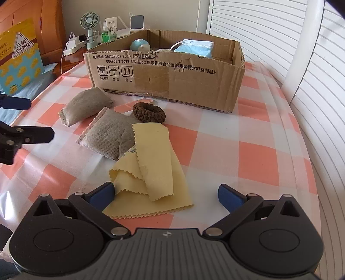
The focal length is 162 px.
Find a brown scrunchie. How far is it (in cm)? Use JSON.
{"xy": [149, 112], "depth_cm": 19.0}
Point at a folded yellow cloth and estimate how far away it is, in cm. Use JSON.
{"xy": [151, 163], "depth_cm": 15.1}
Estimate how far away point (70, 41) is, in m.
0.585
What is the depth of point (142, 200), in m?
0.144
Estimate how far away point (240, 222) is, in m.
0.061
